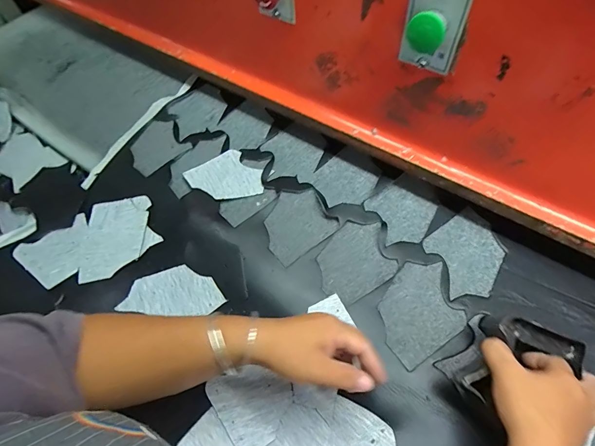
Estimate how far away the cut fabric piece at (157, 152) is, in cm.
64.0
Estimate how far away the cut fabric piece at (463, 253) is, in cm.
50.2
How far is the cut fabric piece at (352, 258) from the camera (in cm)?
50.9
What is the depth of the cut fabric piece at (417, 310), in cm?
46.8
